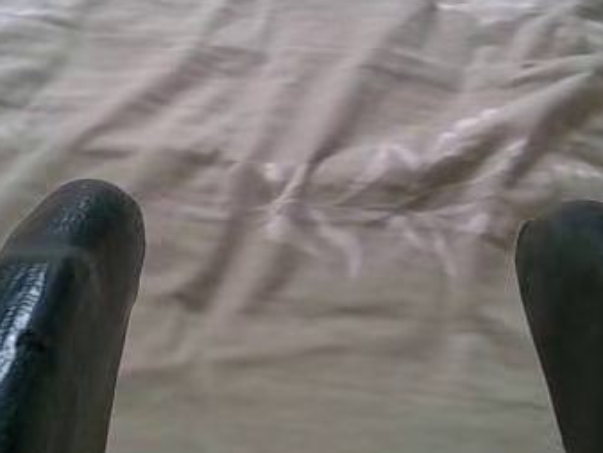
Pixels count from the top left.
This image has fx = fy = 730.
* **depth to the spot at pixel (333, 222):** 44.3 centimetres.
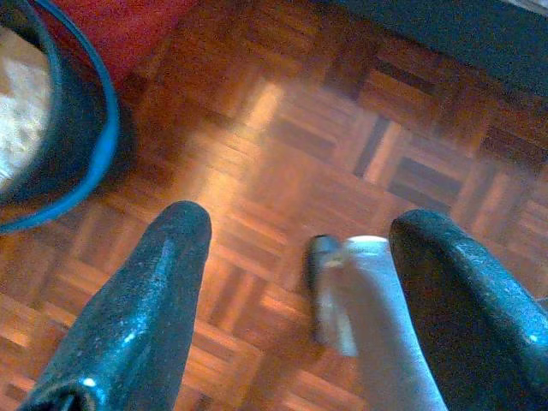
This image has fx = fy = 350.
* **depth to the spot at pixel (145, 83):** 65.9 centimetres.
